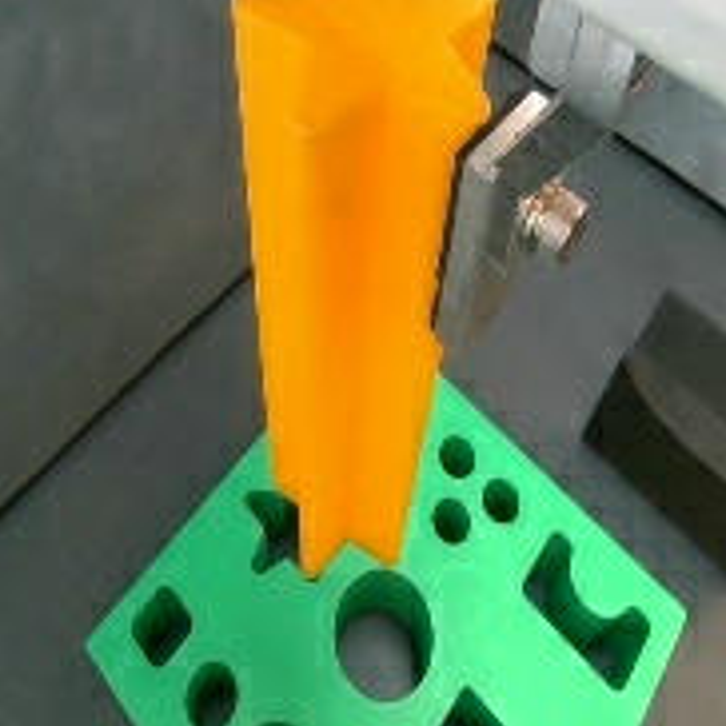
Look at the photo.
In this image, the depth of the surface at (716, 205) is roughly 56 cm.
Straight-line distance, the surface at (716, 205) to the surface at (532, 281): 19 cm.
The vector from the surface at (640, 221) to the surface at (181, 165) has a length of 38 cm.
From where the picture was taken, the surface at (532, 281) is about 51 cm away.
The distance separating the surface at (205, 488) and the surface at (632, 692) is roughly 27 cm.
